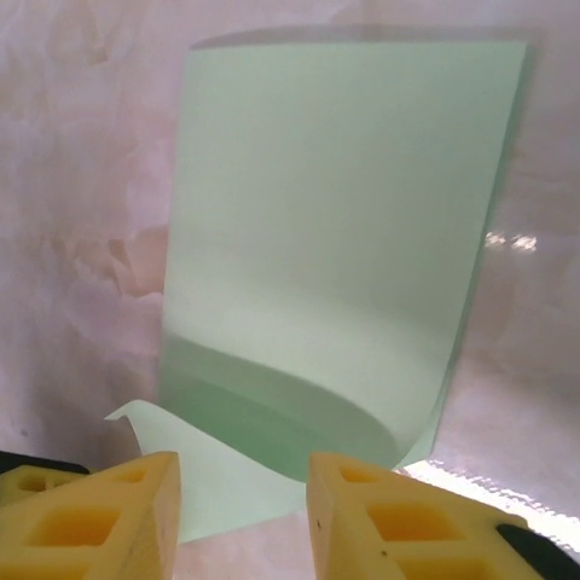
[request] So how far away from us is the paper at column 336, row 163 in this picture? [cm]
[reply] 12.8
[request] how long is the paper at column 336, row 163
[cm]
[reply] 14.8
